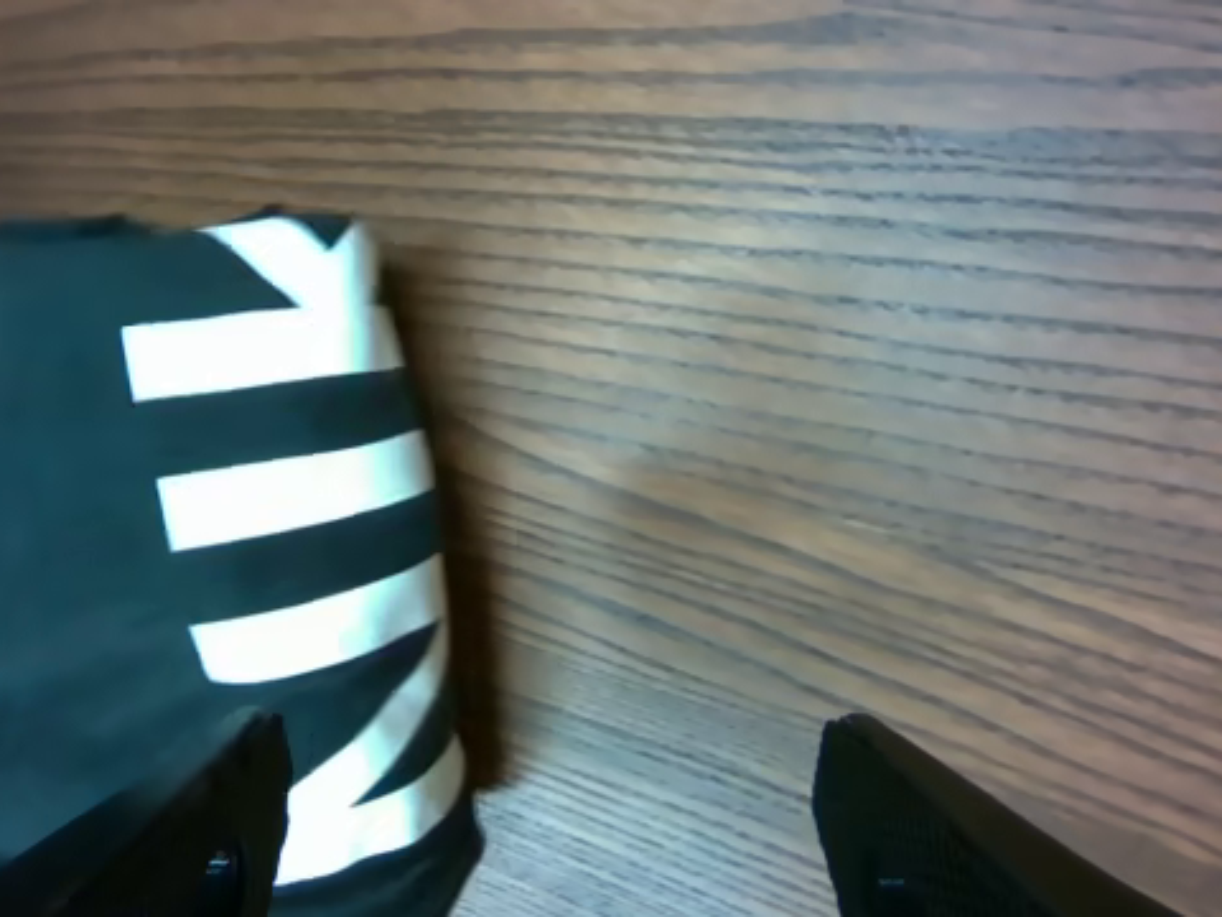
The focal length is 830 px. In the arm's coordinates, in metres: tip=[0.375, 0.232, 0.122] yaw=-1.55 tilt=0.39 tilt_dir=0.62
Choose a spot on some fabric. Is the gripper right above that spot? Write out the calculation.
Fabric: at (113, 508)
Spot straight below the gripper: (662, 536)
Gap right in the picture ~ -0.126 m
Gap up in the picture ~ 0.011 m
Picture right, in the arm's axes = (cos(yaw), sin(yaw)) = (cos(-1.55), sin(-1.55)) = (0.021, -1.000)
Picture up, in the arm's axes = (-sin(yaw), cos(yaw)) = (1.000, 0.021)
Move = gap right * picture right + gap up * picture up = -0.126 * (0.021, -1.000) + 0.011 * (1.000, 0.021) = (0.008, 0.126) m
Goal = tip + move = (0.375, 0.232) + (0.008, 0.126) = (0.383, 0.358) m
Length of the move = sqrt(0.008**2 + 0.126**2) = 0.126 m
Lined up (within 0.02 m)? 0.126 >= 0.02, so no
